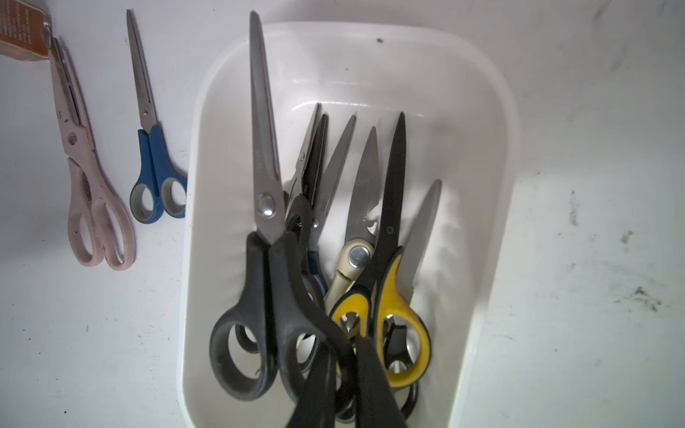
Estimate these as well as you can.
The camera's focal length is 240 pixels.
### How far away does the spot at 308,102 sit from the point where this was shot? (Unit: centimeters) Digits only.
18.2

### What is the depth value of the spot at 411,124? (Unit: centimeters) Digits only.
16.7

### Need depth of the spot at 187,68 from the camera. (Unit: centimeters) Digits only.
20.4

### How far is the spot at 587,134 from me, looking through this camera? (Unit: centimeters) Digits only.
15.0

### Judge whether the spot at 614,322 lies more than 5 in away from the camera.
Yes.

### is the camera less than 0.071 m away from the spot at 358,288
No.

